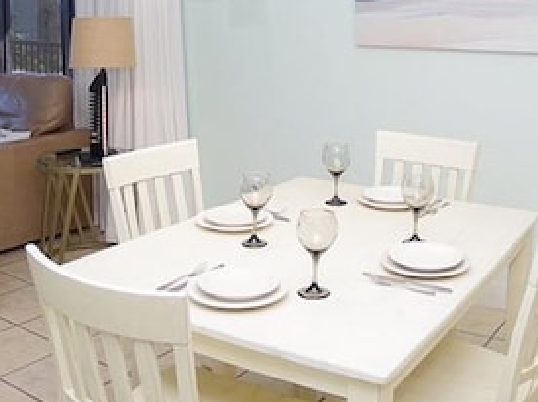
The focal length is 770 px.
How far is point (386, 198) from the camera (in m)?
2.746
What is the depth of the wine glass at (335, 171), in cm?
262.9
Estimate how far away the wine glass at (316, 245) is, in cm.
188.2
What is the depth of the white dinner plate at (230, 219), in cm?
246.5
